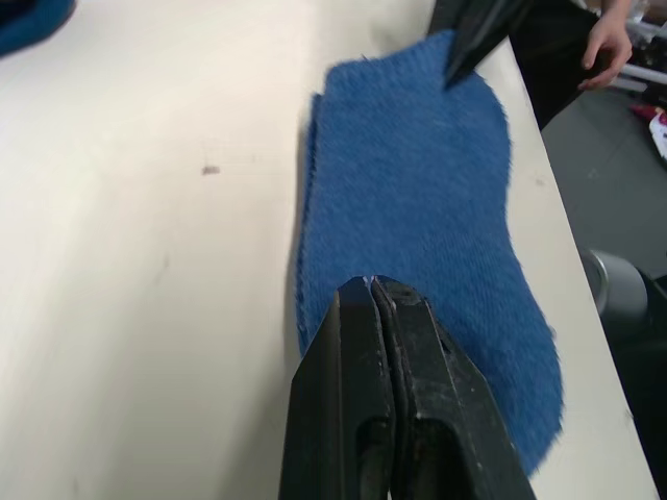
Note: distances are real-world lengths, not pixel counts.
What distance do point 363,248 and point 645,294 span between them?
1.061 ft

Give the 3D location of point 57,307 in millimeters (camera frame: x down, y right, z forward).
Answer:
(18, -85, 128)

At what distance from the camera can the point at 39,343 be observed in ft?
0.399

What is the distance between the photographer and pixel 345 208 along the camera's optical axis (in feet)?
0.441

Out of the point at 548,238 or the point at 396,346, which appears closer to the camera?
the point at 396,346

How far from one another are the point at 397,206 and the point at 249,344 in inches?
2.56

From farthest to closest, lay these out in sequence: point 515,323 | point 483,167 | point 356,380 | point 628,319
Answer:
point 628,319
point 483,167
point 515,323
point 356,380

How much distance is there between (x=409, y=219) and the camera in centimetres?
13.6

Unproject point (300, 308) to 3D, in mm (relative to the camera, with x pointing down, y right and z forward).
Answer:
(18, -9, 127)

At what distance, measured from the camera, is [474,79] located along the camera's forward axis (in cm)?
16.9

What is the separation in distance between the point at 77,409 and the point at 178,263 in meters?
0.052

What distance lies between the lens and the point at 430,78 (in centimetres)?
16.2

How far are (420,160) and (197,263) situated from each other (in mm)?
87

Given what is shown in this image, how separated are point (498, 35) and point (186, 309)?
6.38 inches

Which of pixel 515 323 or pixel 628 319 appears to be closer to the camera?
pixel 515 323

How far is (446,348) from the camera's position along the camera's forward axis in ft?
0.221

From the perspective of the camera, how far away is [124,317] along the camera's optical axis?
5.13 inches

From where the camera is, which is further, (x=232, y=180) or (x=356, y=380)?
(x=232, y=180)

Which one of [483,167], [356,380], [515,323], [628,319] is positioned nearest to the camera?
[356,380]

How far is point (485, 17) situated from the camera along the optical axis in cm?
16.5

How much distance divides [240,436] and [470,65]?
162 mm

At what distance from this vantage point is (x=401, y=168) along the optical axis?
14.5cm

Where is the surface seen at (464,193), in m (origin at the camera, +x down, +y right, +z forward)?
(-0.020, 0.048, 0.148)
